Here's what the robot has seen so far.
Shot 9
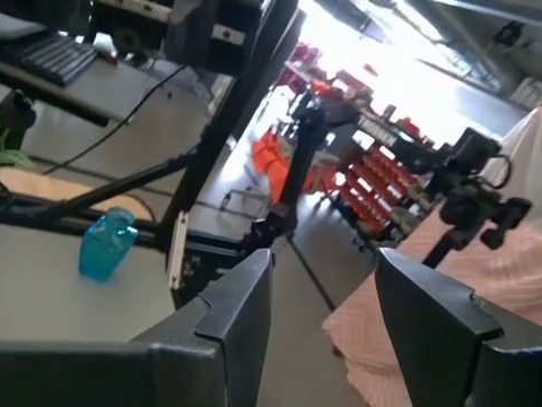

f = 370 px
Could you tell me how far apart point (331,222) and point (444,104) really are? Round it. About 2.6 m
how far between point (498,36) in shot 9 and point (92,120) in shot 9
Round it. About 5.6 m
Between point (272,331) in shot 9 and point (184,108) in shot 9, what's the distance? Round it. About 3.3 m
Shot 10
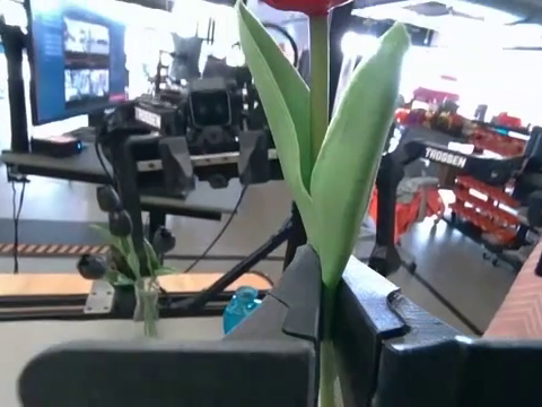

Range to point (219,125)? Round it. About 0.4 m
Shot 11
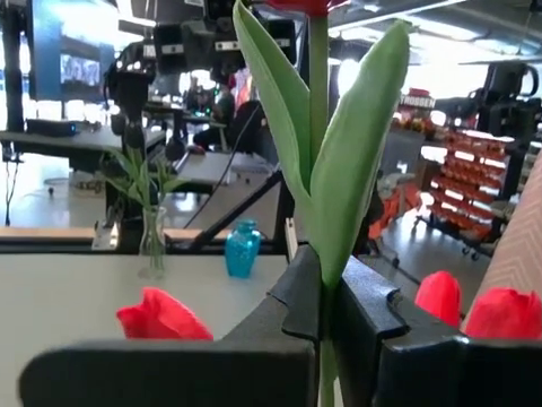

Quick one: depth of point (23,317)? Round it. About 0.6 m
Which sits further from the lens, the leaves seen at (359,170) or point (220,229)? Point (220,229)
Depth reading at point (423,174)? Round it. About 4.2 m
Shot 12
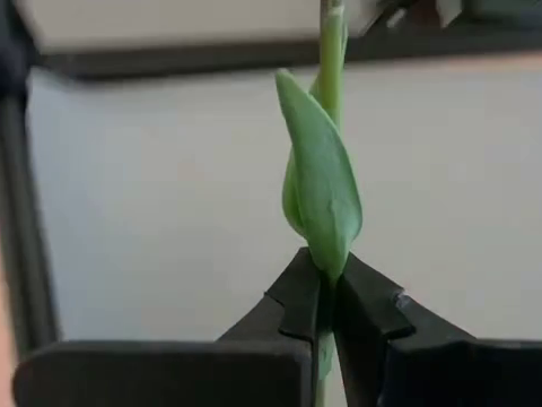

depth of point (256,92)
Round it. About 0.3 m
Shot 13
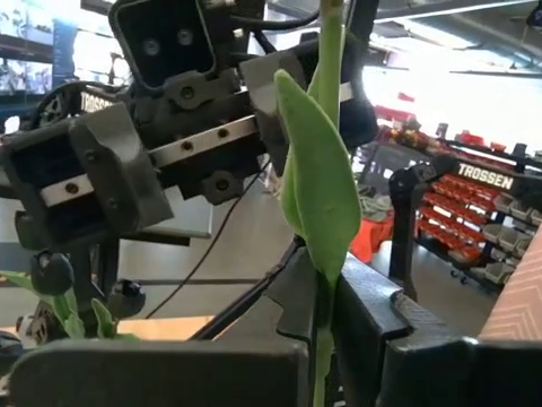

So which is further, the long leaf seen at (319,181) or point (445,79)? Point (445,79)
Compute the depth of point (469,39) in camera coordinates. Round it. About 4.7 m
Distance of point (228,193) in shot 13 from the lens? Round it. About 0.2 m
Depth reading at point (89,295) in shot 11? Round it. About 0.7 m
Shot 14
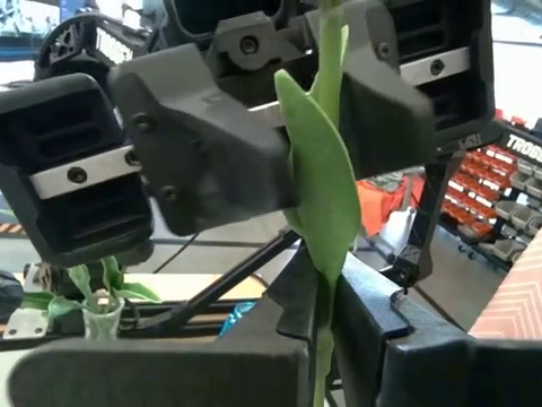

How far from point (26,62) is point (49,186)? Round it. About 1.2 m
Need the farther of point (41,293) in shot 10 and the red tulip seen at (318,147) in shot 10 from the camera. Point (41,293) in shot 10
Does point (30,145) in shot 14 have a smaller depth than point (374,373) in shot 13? No
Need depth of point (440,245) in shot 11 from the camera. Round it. About 3.7 m
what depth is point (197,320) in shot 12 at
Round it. About 0.2 m
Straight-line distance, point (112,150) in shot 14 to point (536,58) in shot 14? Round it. About 5.7 m
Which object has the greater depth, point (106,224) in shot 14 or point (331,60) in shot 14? Point (106,224) in shot 14
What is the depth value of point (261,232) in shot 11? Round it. About 1.1 m
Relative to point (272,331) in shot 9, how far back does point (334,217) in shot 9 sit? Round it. About 2.1 m
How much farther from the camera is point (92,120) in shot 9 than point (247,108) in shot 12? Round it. 0.8 m
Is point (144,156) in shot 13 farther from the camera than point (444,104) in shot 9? No
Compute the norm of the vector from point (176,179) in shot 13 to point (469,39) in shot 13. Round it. About 5.6 m
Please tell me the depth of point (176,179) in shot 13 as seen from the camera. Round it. About 0.2 m
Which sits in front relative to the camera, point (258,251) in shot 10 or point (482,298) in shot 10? Point (258,251) in shot 10
